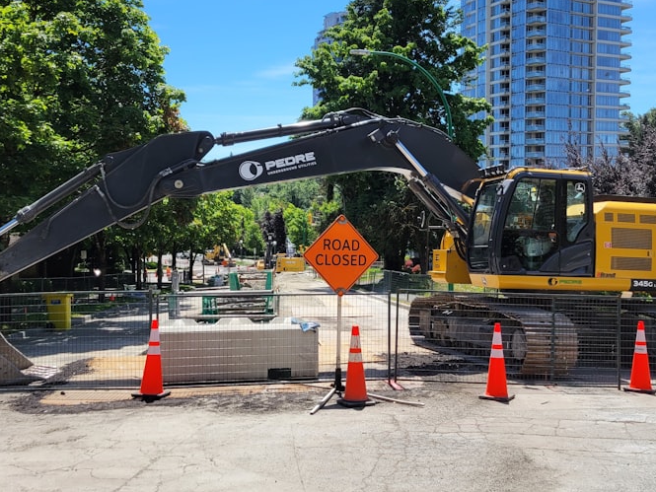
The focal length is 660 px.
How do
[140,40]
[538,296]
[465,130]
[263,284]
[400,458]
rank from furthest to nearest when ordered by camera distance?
[263,284], [465,130], [140,40], [538,296], [400,458]

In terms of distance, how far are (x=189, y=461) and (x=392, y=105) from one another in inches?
1104

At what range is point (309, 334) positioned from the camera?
10330 mm

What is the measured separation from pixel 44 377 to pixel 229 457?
17.2 ft

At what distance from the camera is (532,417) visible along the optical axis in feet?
26.5

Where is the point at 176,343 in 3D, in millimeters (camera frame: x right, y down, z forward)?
(-2289, 1475, 10182)

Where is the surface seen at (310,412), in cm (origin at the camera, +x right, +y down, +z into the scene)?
(-21, 208, 833)

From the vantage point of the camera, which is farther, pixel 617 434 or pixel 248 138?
pixel 248 138

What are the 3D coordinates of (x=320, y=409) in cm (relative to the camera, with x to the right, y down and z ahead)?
(-9, 209, 849)

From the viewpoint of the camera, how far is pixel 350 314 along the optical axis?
20.4 metres

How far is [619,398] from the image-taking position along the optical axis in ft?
30.3

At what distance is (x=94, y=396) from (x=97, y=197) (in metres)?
3.17

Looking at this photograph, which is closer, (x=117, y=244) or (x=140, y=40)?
(x=140, y=40)

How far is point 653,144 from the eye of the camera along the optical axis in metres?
41.1

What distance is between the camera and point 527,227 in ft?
37.2

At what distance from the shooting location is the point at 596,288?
11502 mm

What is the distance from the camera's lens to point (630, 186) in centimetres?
3939

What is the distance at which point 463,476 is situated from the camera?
6014 mm

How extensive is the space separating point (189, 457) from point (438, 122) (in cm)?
2851

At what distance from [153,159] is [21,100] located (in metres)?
8.62

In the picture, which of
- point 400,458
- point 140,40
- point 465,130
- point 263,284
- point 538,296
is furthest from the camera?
point 263,284

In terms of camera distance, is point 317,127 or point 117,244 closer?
point 317,127

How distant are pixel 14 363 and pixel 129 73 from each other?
13458 mm
